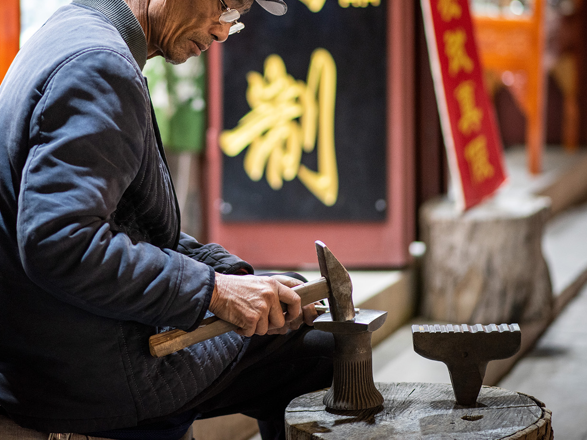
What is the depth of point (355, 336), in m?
2.330
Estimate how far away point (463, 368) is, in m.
2.348
